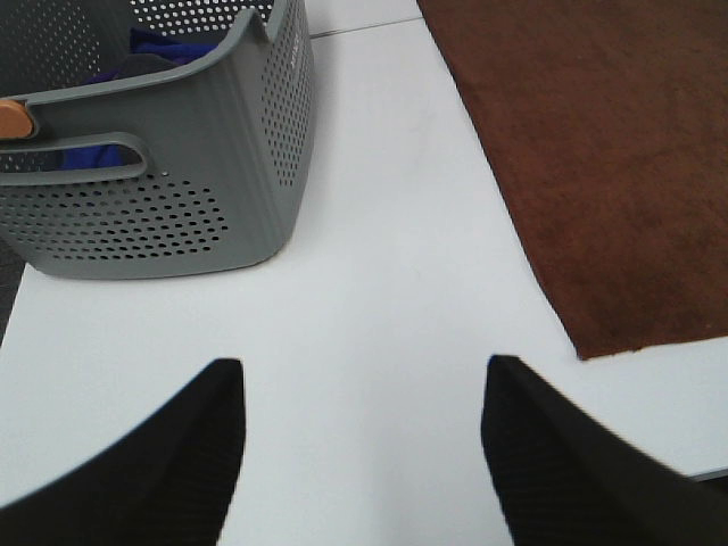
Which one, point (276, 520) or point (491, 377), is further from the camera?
point (276, 520)

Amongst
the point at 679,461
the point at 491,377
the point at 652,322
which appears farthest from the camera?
the point at 652,322

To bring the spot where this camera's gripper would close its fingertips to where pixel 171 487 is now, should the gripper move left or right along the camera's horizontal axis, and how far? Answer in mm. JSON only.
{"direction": "left", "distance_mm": 26}

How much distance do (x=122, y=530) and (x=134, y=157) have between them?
1.200 feet

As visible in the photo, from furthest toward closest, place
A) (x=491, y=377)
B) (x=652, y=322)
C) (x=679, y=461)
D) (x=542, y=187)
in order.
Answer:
(x=542, y=187) > (x=652, y=322) > (x=679, y=461) > (x=491, y=377)

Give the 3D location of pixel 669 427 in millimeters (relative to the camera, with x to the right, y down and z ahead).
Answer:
(190, 111, 351)

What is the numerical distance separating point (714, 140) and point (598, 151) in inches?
3.92

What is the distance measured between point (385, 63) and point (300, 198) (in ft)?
0.752

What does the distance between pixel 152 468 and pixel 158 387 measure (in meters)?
0.364

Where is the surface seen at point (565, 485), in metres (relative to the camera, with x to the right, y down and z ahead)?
(0.029, 0.034, 0.080)

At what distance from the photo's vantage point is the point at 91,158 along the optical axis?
413mm

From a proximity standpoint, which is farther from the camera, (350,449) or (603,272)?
(603,272)

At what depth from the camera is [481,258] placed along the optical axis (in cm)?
45.1

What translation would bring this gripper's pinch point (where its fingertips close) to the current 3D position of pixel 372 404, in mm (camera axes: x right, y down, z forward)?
(7, 75, 262)

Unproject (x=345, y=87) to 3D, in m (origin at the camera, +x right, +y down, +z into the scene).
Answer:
(-0.019, -0.180, 0.627)

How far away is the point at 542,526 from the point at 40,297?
494 mm

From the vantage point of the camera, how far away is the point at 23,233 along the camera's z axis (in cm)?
43.5

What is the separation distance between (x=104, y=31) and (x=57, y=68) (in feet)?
0.345

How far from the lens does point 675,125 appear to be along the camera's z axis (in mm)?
521

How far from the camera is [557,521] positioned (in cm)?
8.3

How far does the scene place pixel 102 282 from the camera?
1.586 ft

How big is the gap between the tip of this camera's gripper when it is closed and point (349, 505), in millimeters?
256

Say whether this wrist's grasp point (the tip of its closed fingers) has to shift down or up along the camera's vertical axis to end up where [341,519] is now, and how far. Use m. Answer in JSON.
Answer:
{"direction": "down", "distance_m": 0.131}

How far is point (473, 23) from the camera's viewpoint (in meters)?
0.677

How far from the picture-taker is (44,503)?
6.8cm

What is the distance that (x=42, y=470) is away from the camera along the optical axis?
38.2cm
